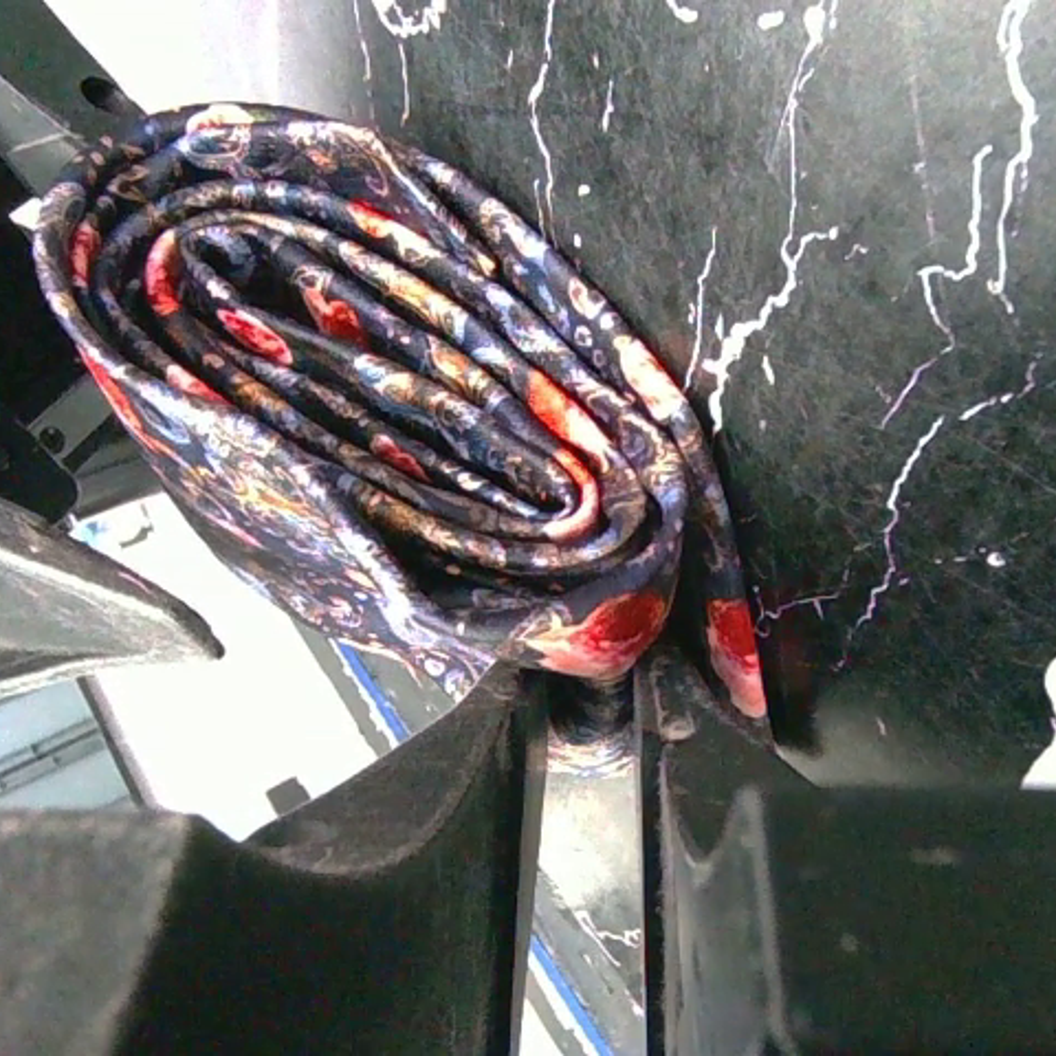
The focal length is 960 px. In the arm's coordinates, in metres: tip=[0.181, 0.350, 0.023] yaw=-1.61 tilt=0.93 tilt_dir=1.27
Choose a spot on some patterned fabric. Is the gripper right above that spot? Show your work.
Patterned fabric: at (403, 412)
Where the gripper would land: (655, 616)
Gap right in the picture ~ -0.020 m
Gap up in the picture ~ 0.039 m
Picture right, in the arm's axes = (cos(yaw), sin(yaw)) = (cos(-1.61), sin(-1.61)) = (-0.039, -0.999)
Picture up, in the arm's axes = (-sin(yaw), cos(yaw)) = (0.999, -0.039)
Move = gap right * picture right + gap up * picture up = -0.020 * (-0.039, -0.999) + 0.039 * (0.999, -0.039) = (0.040, 0.018) m
New position = tip + move = (0.181, 0.350) + (0.040, 0.018) = (0.221, 0.368) m
Length of the move = sqrt(0.040**2 + 0.018**2) = 0.044 m
Lined up (within 0.02 m)? 0.044 >= 0.02, so no
